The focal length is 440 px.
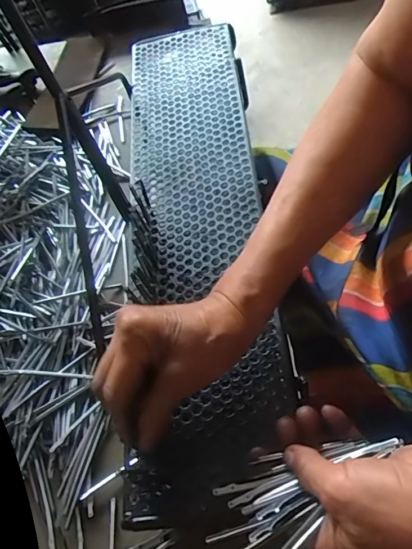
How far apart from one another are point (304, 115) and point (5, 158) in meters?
0.97

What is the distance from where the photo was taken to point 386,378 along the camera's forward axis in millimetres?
366

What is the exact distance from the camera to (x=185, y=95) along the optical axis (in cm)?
56.1

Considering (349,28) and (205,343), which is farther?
(349,28)

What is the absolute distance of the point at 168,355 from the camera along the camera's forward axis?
0.921 feet

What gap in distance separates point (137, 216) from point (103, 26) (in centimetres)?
54.2

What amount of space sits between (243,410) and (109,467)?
168mm

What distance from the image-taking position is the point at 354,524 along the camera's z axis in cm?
22.9

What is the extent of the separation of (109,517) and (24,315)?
0.805 ft

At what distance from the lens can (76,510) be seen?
1.352 feet

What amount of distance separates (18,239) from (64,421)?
0.862ft

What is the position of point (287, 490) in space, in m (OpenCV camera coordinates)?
(0.053, 0.139, 0.284)

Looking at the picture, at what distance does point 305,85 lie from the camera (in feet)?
4.59

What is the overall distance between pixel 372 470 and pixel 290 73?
4.627 feet

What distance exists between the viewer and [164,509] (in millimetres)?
330

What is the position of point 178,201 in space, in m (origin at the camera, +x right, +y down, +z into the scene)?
(-0.030, -0.079, 0.478)

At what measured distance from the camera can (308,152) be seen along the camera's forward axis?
32.8cm

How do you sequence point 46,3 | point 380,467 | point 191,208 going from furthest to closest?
point 46,3 → point 191,208 → point 380,467

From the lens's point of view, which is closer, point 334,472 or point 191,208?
point 334,472

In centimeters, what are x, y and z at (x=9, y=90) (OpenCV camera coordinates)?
(-32.8, -30.6, 73.2)

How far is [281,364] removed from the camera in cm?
36.3

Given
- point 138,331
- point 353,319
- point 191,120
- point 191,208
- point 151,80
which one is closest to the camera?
point 138,331

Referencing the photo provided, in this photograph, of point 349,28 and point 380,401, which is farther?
point 349,28
